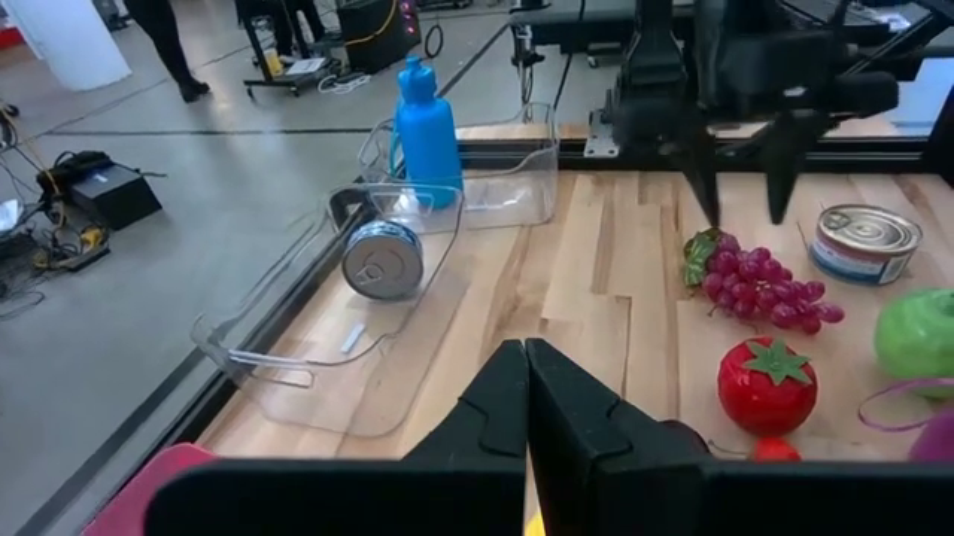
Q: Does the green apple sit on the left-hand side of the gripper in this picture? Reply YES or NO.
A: NO
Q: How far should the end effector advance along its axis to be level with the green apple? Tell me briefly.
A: Looks like 22.7 centimeters.
